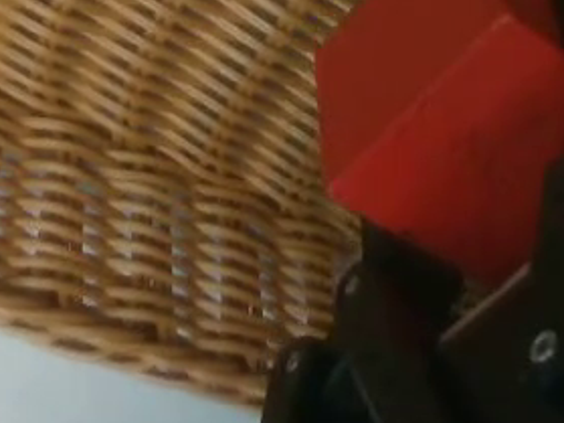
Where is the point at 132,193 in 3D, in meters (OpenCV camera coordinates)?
(-0.039, -0.005, 0.321)

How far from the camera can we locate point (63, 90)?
31.8 cm

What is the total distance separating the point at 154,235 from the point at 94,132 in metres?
0.032

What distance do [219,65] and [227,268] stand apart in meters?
0.052

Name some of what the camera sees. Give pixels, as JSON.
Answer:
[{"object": "cube", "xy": [439, 122]}]

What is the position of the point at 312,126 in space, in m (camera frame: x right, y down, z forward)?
(0.008, -0.022, 0.323)

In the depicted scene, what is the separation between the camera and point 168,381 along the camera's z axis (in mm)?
307

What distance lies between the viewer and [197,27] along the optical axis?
0.304 m

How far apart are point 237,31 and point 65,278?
73 mm

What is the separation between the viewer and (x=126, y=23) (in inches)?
12.04

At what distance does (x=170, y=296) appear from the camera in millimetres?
312

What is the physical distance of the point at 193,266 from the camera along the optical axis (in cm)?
31.8

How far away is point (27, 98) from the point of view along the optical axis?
0.317 m

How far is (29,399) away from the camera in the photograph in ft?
1.331

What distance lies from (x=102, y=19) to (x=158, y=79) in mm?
22
